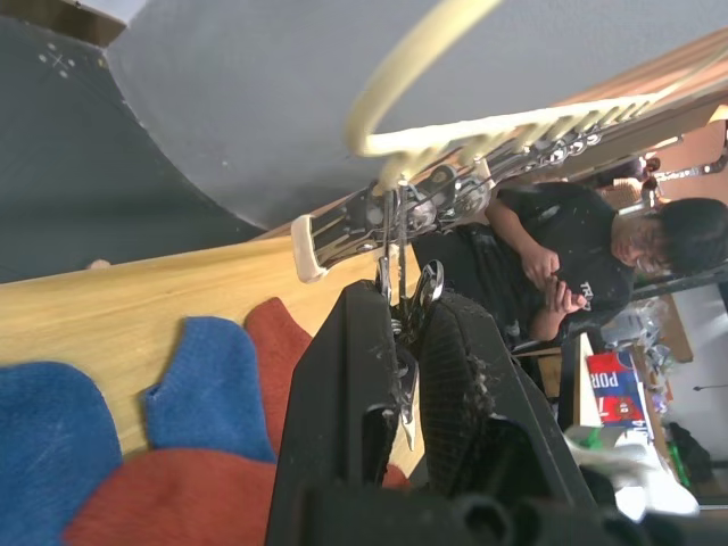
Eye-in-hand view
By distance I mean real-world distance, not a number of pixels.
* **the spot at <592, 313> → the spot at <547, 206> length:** 28 centimetres
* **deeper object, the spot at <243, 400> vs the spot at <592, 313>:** the spot at <592, 313>
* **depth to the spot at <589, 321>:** 107 centimetres
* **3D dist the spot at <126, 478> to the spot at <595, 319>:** 107 centimetres
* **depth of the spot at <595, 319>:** 107 centimetres
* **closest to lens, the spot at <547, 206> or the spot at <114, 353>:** the spot at <114, 353>
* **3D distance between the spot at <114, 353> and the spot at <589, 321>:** 106 centimetres
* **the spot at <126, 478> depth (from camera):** 24 centimetres
